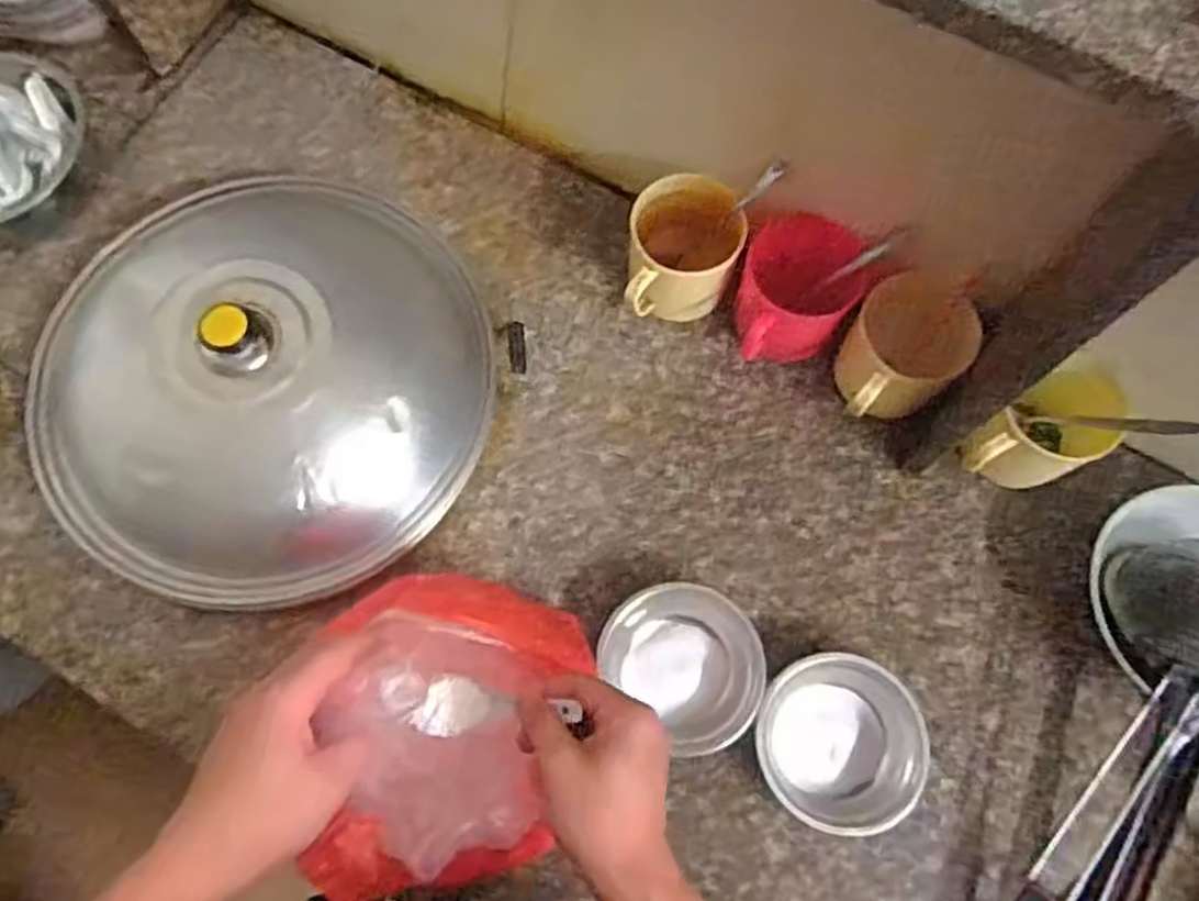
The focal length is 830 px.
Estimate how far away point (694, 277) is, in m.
0.69
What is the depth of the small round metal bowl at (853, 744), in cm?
64.3
